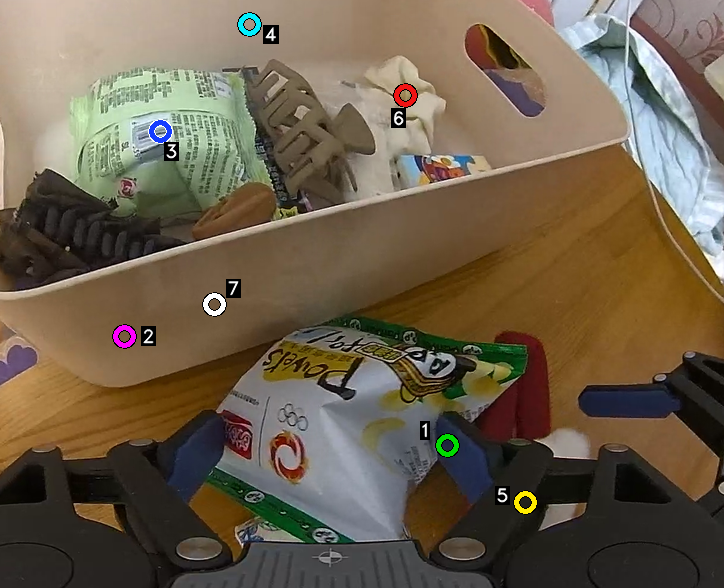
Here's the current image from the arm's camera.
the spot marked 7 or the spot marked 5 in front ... spot marked 5
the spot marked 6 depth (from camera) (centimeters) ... 26.6
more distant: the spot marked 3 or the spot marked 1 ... spot marked 3
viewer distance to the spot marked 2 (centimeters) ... 11.5
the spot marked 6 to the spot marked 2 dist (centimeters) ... 22.7
